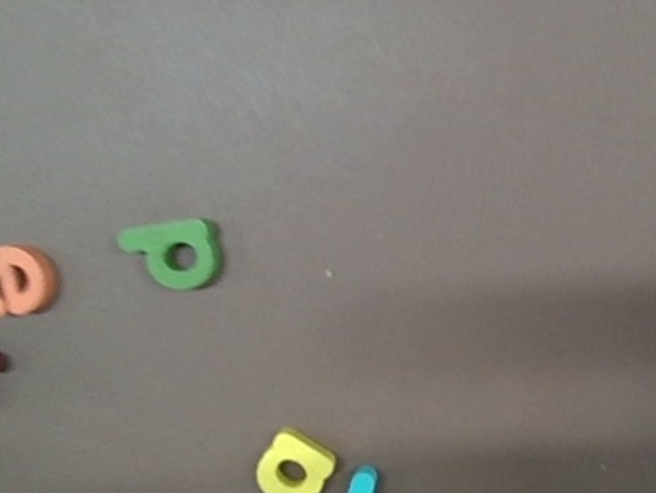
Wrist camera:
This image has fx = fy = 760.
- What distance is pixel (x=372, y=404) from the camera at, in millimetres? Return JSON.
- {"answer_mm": 280}
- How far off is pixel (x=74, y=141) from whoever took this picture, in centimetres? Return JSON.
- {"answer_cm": 28.8}
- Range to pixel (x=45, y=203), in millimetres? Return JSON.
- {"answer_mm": 292}
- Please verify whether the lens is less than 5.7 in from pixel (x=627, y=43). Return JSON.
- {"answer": false}
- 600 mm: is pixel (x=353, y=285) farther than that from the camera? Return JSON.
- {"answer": false}
